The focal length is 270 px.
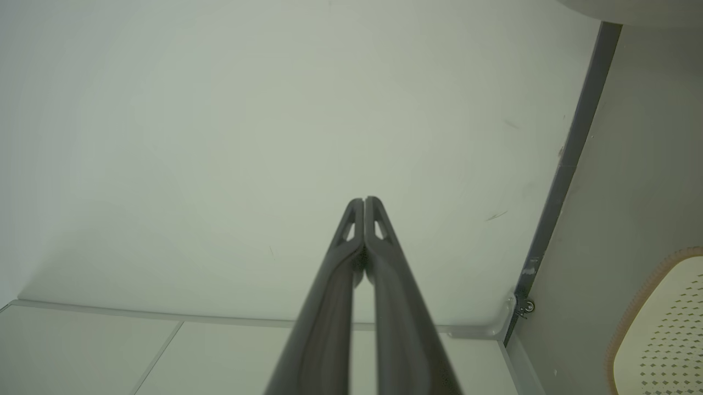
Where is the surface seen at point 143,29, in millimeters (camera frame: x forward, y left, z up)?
(599, 477, 430)

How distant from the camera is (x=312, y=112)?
0.693 m

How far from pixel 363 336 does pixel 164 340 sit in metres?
0.749

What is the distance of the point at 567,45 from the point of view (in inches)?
23.39

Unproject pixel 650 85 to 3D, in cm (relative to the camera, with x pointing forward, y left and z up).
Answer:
(52.7, -61.2, 27.1)

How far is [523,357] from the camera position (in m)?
0.988

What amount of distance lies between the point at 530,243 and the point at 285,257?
0.819m

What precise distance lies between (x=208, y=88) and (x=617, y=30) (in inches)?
37.30

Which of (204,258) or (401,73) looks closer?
(401,73)

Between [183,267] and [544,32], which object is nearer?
[544,32]

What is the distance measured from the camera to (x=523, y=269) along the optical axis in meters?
0.937

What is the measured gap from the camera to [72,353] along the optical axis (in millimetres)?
938

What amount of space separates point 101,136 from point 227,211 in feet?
1.259

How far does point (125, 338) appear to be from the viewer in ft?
3.299

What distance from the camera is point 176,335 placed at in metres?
1.032

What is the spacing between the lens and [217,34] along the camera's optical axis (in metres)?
0.601

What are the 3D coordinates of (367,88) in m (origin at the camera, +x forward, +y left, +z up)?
(0.659, -0.037, 0.315)

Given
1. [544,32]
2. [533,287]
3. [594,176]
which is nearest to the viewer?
[544,32]

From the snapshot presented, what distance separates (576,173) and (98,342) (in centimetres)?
170.6

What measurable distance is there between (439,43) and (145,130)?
0.778m

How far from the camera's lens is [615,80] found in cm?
60.6

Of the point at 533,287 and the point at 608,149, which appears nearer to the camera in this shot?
the point at 608,149

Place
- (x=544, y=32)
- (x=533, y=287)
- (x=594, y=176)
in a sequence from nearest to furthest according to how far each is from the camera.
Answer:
(x=544, y=32) → (x=594, y=176) → (x=533, y=287)
